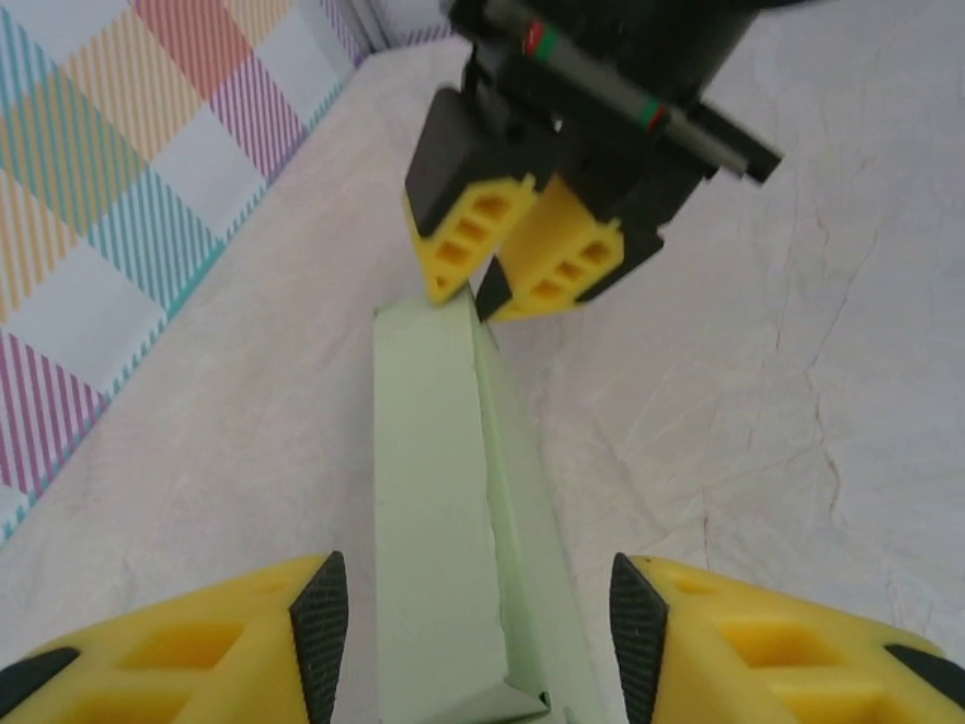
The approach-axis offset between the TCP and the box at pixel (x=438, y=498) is 7 centimetres.
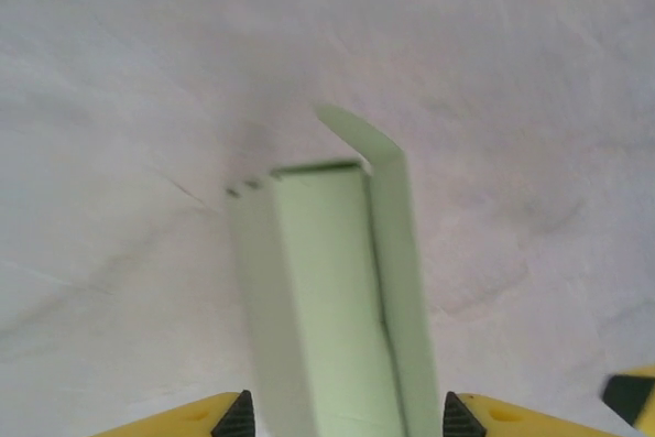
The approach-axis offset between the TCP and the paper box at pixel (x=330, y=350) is 7 centimetres.
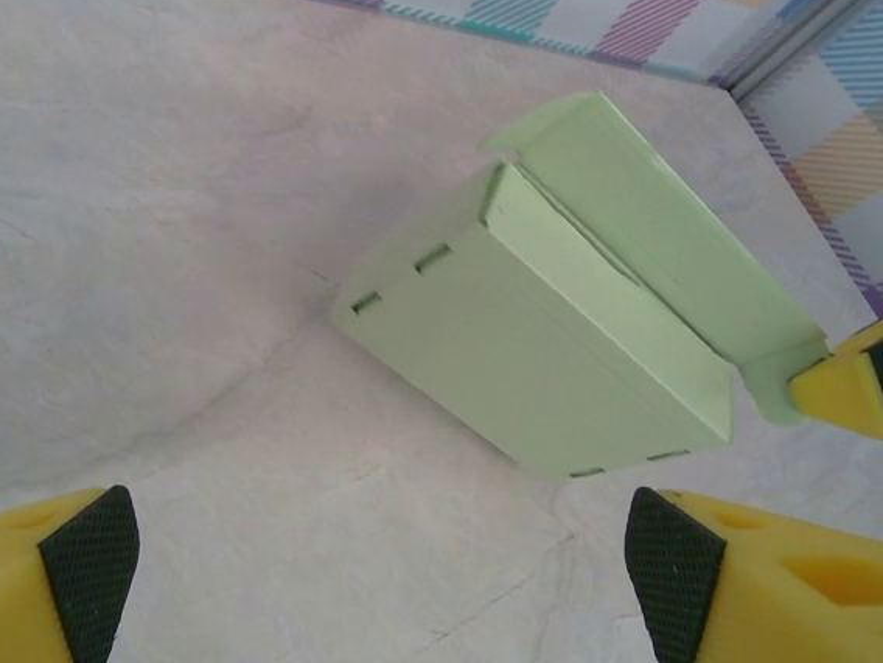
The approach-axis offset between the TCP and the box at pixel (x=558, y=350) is 14 centimetres.
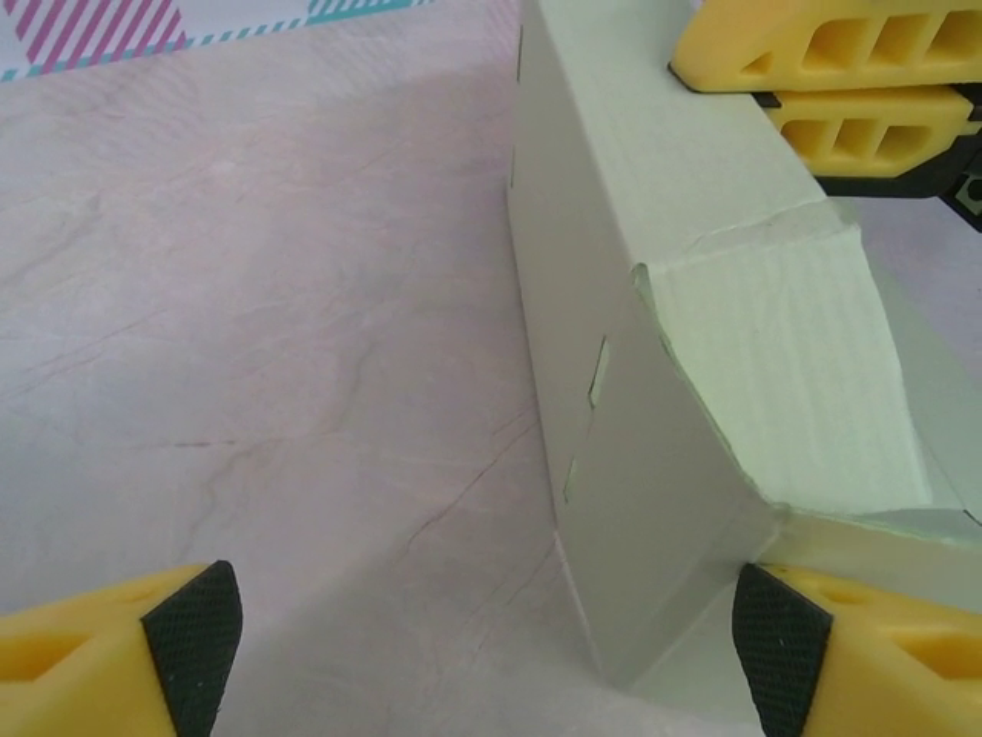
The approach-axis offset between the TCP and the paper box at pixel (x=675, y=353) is 2 centimetres.
